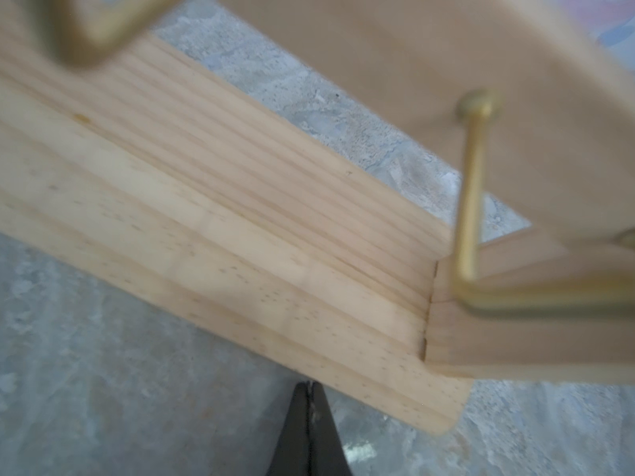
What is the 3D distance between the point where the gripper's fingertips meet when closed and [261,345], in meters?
0.024

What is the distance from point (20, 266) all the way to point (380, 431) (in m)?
0.139

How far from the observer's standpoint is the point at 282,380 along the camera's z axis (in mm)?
99

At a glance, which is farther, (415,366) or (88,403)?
(415,366)

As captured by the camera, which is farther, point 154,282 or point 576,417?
point 576,417

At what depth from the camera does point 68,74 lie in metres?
0.099

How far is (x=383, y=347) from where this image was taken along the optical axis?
0.369 feet

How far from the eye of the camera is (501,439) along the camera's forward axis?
0.417 feet

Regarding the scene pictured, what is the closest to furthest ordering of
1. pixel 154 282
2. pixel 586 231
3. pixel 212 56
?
pixel 586 231, pixel 154 282, pixel 212 56

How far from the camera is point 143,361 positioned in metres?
0.086

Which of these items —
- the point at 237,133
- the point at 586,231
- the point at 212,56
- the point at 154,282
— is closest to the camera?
the point at 586,231

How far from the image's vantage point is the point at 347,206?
125 mm

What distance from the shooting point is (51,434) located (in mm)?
73

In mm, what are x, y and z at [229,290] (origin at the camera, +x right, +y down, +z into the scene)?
(-33, 19, 99)

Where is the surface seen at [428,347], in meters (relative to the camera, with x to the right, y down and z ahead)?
(0.047, 0.044, 0.115)

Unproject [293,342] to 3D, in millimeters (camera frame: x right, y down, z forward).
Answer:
(-10, 38, 102)

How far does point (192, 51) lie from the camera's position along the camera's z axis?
0.435 feet

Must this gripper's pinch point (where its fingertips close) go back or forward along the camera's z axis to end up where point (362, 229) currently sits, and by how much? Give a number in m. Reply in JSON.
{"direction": "forward", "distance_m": 0.030}

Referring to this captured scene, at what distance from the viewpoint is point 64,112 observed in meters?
0.096

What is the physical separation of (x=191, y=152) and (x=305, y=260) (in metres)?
0.062

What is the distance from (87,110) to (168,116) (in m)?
0.028

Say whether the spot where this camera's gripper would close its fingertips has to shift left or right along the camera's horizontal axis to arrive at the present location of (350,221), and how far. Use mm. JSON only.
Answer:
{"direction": "right", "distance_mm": 18}

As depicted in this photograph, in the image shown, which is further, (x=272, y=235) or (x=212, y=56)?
(x=212, y=56)

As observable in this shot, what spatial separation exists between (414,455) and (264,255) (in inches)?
3.88

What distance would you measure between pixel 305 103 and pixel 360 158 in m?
0.041

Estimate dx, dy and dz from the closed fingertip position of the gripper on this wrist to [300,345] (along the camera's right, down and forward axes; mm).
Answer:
(-4, -13, 8)

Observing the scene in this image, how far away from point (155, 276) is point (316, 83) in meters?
0.128
